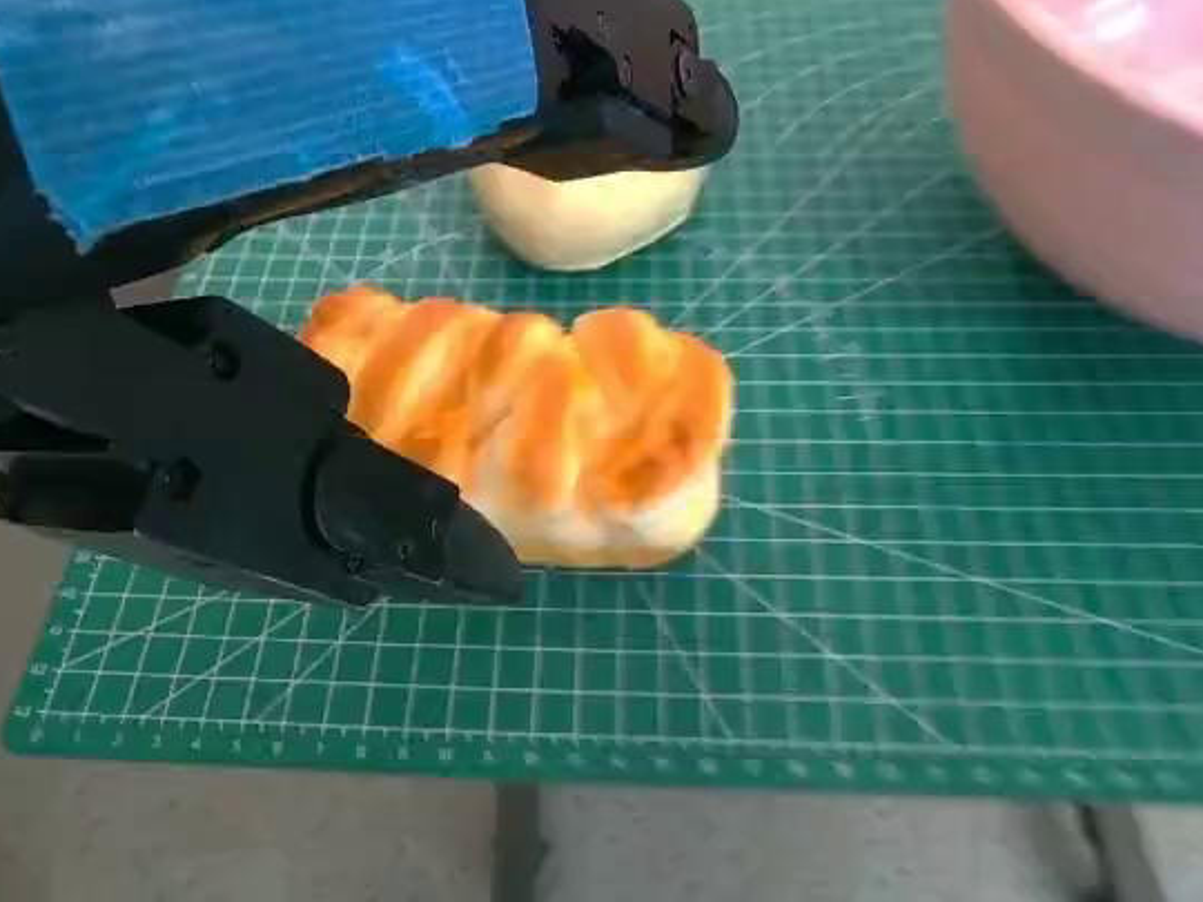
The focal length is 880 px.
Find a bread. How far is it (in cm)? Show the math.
Location: (584, 223)
Endpoints: (483, 217), (681, 221)
Span in pixels = sqrt((681 - 483)^2 + (221 - 217)^2) = 198 px
Real span: about 6.1 cm
Depth = focal length * real span / span in pixels = 880 * 6.1 / 198 = 27.1 cm
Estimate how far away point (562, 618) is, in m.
0.21
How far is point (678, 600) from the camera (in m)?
0.21
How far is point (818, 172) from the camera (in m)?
0.29
